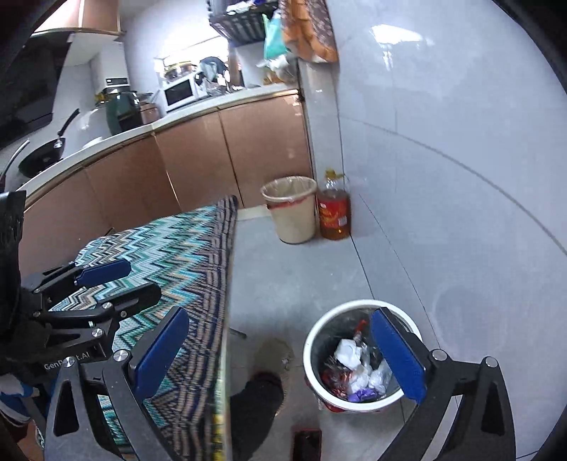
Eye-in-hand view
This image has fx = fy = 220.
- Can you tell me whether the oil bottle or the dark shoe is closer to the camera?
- The dark shoe
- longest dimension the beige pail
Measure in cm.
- 36cm
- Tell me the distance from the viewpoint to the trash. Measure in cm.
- 44cm
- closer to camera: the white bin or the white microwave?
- The white bin
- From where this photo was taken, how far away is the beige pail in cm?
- 100cm
